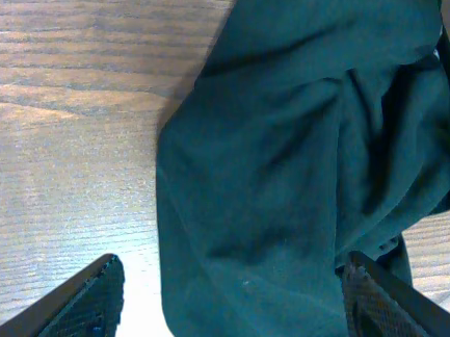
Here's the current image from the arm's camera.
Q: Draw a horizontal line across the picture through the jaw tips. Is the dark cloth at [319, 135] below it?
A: No
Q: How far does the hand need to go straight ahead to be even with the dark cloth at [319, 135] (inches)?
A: ~5.9in
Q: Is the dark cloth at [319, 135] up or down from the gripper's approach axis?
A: Down
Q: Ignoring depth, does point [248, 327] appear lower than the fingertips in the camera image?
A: Yes
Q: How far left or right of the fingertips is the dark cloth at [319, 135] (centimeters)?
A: Right: 6.7cm
